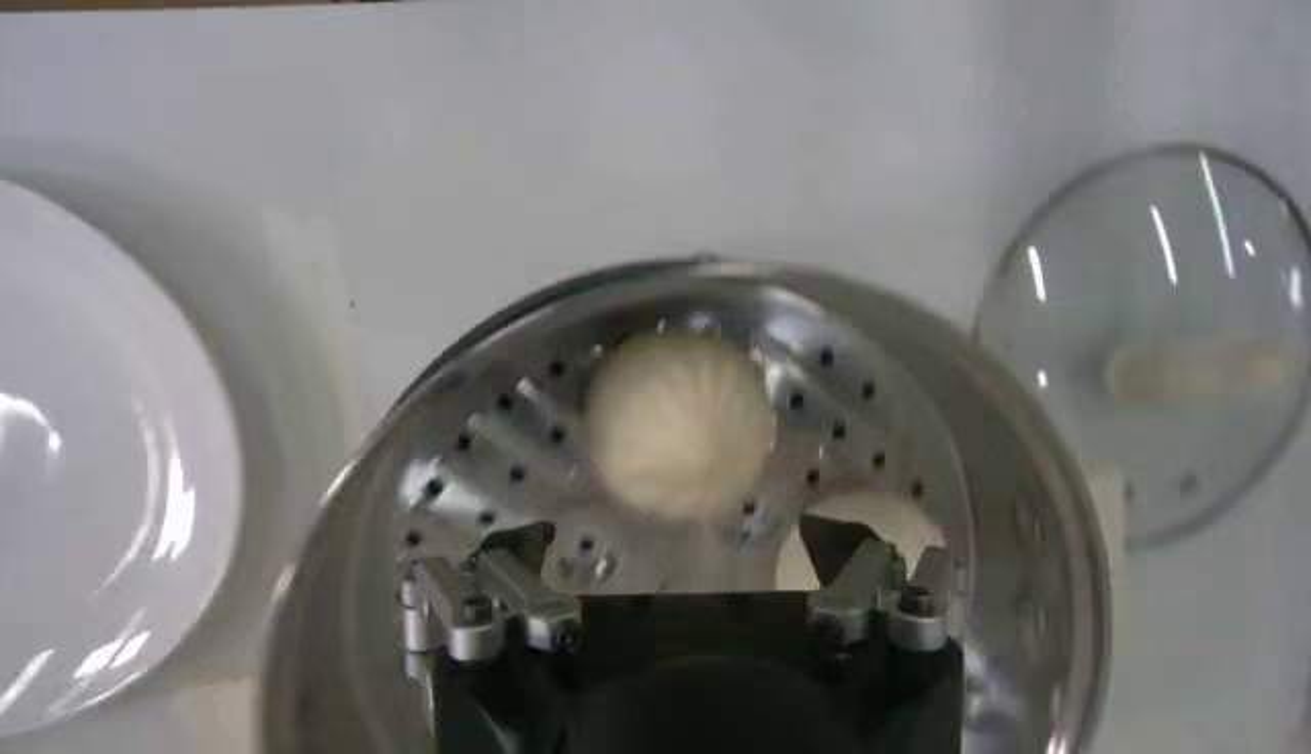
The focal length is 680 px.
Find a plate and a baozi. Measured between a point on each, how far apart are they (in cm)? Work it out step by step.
Plate: at (101, 513), depth ≈ 37.3 cm
Baozi: at (679, 423), depth ≈ 24.0 cm
Difference across the image ≈ 32.2 cm
Depth difference = 37.3 − 24.0 = 13.3 cm
Straight-line distance = √(difference across the image² + depth difference²) = √(32.2² + 13.3²) = 34.8 cm
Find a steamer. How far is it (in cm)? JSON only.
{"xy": [986, 443], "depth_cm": 27.5}
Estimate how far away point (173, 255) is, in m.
0.368
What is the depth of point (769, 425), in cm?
26.2
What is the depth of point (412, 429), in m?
0.248
